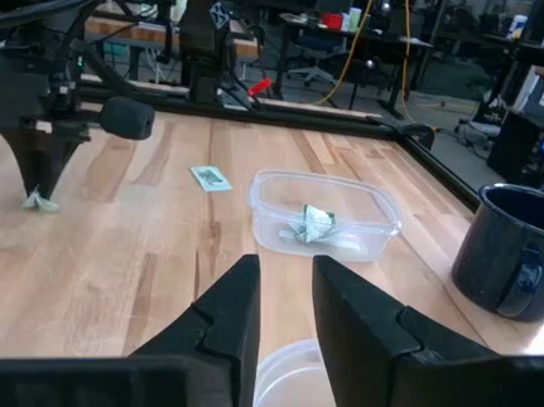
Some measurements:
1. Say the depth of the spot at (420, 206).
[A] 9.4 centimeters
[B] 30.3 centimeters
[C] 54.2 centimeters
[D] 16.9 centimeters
C
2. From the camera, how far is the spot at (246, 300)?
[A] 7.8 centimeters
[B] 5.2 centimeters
A
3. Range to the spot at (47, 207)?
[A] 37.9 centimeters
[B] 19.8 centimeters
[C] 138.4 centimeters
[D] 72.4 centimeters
A
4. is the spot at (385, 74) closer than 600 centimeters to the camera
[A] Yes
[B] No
A
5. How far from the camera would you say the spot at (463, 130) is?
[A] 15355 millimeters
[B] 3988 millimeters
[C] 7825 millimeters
B
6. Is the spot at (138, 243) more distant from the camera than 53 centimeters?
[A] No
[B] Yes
A
